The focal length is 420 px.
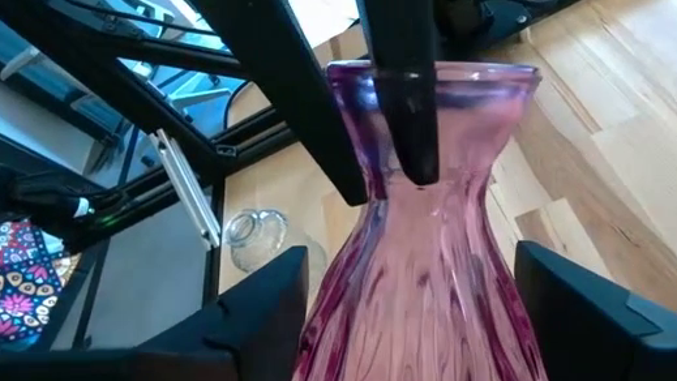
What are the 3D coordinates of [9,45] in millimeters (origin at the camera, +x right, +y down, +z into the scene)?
(-1741, -773, 2368)

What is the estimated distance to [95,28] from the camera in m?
0.42

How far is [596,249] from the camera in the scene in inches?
11.83

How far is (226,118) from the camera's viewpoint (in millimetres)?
663

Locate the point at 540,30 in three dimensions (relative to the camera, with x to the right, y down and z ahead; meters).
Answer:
(0.223, -0.176, 0.446)

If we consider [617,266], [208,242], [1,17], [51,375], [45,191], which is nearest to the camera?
[51,375]

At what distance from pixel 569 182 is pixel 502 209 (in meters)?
0.06

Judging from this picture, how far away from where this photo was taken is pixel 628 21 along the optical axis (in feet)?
1.30

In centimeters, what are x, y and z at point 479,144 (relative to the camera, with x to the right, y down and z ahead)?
(2.7, -0.9, 7.8)

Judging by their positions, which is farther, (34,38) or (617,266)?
(34,38)

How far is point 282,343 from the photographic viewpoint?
0.280 ft

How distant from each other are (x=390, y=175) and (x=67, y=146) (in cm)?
294.0

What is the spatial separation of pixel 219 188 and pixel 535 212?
39.9cm

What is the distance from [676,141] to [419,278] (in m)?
0.34

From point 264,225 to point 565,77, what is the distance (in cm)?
32.0

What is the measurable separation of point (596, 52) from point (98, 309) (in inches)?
80.48

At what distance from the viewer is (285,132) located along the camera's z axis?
1.792ft

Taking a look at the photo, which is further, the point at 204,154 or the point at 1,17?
the point at 204,154

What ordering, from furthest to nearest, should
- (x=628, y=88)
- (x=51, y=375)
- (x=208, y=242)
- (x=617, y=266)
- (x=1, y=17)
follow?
(x=208, y=242) → (x=1, y=17) → (x=628, y=88) → (x=617, y=266) → (x=51, y=375)

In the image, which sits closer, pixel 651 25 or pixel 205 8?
pixel 205 8

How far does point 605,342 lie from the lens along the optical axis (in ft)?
0.22

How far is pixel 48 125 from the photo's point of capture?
2.50 metres

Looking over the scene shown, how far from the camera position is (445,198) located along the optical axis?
0.270 feet
